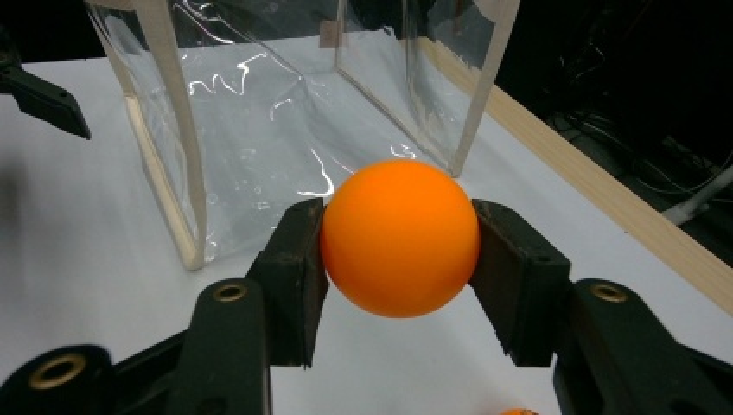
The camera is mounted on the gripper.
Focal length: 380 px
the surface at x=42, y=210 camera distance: 25.5 cm.
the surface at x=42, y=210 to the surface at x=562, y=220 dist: 40.7 cm.
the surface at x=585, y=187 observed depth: 40.8 cm.
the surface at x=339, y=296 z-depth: 25.1 cm.
